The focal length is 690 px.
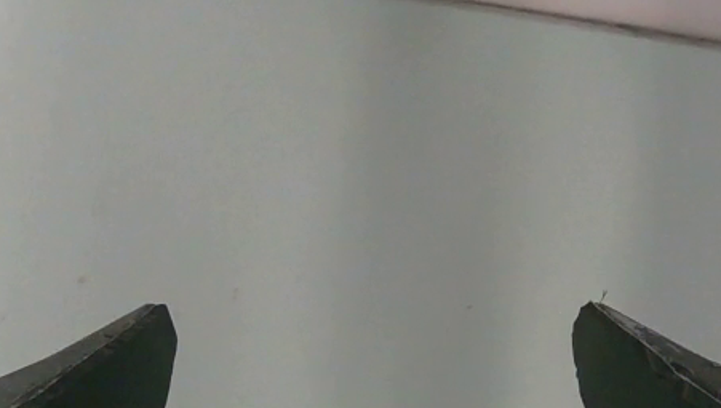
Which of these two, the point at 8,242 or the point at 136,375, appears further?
the point at 8,242

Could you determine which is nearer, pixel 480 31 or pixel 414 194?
pixel 414 194

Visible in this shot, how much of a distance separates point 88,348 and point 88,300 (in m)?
0.371

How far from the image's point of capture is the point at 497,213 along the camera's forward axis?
18.18 inches

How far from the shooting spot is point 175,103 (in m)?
0.499

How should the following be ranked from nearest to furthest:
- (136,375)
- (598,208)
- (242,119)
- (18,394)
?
(18,394) → (136,375) → (598,208) → (242,119)

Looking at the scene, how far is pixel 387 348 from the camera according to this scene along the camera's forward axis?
0.438 metres

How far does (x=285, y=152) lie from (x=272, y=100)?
42 mm

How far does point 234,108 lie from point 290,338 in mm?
169

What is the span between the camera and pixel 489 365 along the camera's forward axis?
0.431 meters

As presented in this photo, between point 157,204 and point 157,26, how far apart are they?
0.455 ft

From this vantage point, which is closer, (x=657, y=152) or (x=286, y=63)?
(x=657, y=152)

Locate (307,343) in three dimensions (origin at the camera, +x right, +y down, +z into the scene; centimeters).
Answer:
(-3.4, 9.0, 44.1)

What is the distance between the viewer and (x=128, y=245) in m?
0.468

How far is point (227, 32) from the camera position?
20.26 inches

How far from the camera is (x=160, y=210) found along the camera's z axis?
18.69 inches

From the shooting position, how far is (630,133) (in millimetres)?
475

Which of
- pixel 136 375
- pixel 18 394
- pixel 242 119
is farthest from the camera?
pixel 242 119

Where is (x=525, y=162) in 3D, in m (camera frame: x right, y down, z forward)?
(0.113, -0.028, 0.472)

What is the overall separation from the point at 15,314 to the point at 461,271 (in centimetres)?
29.8

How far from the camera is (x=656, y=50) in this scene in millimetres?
492

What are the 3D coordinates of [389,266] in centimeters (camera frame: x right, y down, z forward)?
(1.9, 4.2, 45.5)

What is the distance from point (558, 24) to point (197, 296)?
31.9 centimetres
